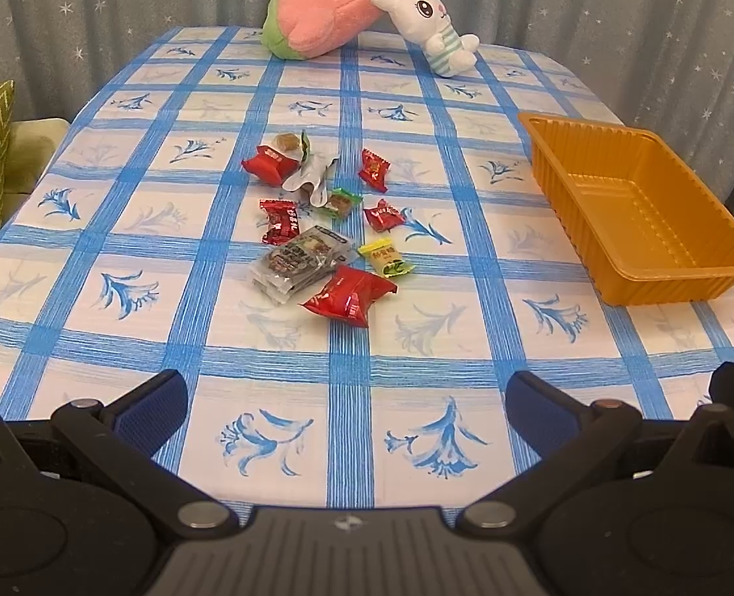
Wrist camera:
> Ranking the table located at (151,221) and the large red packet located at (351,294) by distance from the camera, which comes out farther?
The table is the farther one.
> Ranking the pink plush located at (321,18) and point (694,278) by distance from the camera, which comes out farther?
The pink plush located at (321,18) is the farther one.
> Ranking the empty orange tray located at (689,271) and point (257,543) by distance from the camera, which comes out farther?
The empty orange tray located at (689,271) is the farther one.
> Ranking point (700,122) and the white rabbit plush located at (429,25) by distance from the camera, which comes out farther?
Point (700,122) is the farther one.
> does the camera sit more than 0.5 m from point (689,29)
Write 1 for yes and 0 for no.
1
